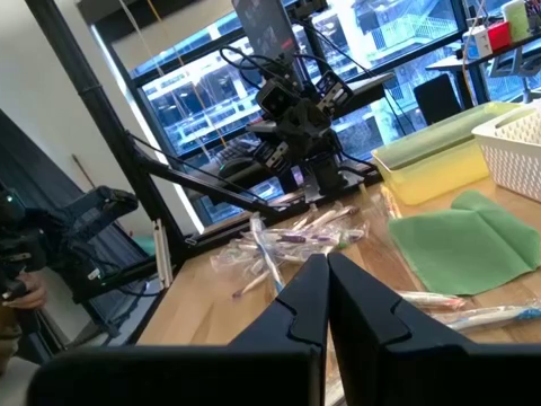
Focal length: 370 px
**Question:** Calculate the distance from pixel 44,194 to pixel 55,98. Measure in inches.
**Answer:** 43.4 inches

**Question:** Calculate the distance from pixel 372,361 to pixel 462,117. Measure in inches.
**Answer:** 29.2 inches

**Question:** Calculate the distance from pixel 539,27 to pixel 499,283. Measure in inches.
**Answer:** 95.8 inches

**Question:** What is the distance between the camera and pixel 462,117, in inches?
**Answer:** 26.9 inches

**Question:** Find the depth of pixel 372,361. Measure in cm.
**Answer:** 6.2 centimetres

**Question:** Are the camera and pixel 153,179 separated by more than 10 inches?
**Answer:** yes

